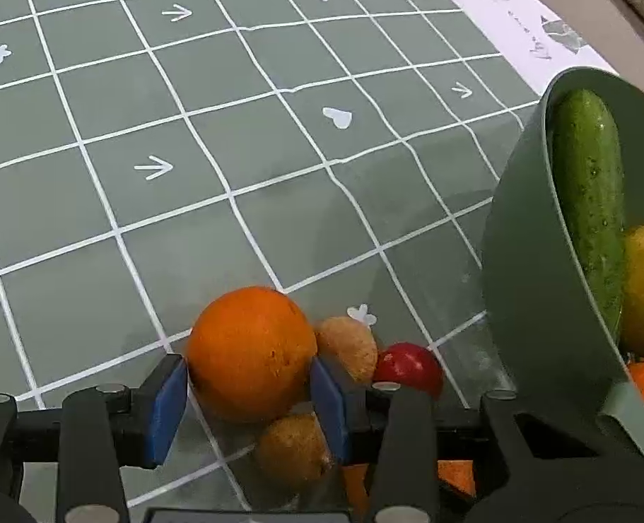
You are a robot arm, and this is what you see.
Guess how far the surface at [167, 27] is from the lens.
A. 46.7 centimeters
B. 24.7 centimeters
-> B
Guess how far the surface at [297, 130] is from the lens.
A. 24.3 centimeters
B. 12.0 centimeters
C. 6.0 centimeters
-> A
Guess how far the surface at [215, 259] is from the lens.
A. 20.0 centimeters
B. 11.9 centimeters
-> A
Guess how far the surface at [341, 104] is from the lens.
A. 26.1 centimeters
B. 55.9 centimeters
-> A
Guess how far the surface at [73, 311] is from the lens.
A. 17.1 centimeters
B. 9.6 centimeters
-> A
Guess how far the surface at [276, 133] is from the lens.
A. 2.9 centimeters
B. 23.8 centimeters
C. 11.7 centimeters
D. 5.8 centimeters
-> B
